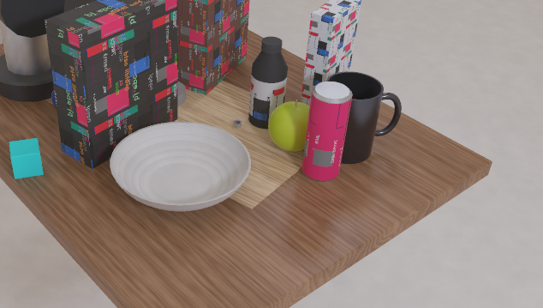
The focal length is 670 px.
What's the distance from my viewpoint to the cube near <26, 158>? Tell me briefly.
Close to 0.88 meters.
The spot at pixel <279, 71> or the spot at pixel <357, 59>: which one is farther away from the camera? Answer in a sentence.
The spot at pixel <357, 59> is deeper.
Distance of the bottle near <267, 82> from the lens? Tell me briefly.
Approximately 0.99 meters.
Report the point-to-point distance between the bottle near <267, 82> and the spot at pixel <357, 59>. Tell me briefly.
Approximately 1.63 meters.
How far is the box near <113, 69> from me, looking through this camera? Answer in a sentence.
The box near <113, 69> sits about 0.87 meters away.
